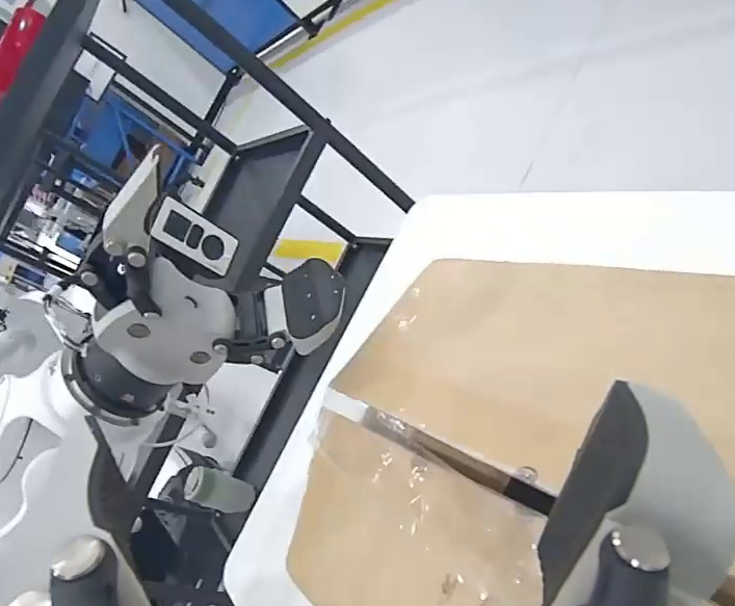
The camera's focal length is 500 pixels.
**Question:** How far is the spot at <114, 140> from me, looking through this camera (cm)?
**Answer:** Maybe 312.0 centimeters.

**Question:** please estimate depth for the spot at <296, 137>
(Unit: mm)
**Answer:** Close to 813 millimeters.

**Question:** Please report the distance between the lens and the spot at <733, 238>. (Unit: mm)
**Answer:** Its depth is about 370 millimeters.

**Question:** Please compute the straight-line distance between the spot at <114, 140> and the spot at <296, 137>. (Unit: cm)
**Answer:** Looks like 280.9 centimeters.

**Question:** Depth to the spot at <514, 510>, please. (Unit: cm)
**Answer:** The spot at <514, 510> sits about 20.5 centimeters away.

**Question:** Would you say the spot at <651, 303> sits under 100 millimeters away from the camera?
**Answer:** nope

